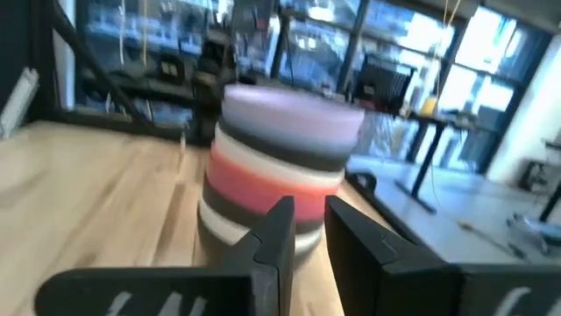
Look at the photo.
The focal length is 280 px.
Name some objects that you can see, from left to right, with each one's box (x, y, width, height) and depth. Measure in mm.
- striped cylindrical basket: [198, 85, 166, 177], 244 mm
- black office chair: [347, 54, 69, 61], 2466 mm
- black desk: [395, 113, 92, 100], 2897 mm
- yellow cup: [420, 97, 17, 19], 3001 mm

